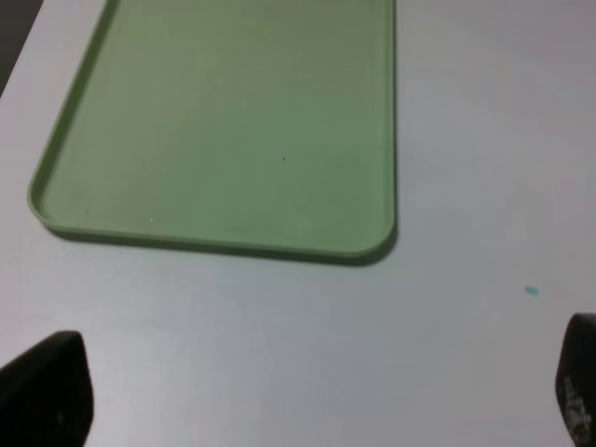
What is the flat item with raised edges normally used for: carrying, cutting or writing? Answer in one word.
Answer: Carrying
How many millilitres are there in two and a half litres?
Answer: 2,500 millilitres
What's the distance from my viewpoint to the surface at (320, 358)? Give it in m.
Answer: Approx. 0.35 m.
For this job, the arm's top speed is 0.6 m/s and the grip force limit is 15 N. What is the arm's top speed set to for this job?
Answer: 0.6 m/s
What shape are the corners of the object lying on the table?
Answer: The corners are rounded.
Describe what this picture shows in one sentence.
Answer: An empty green tray lies on a pale, smooth surface, with dark gripper parts showing at the lower left and right edges.
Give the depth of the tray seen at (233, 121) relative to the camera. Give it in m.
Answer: Approx. 0.45 m.
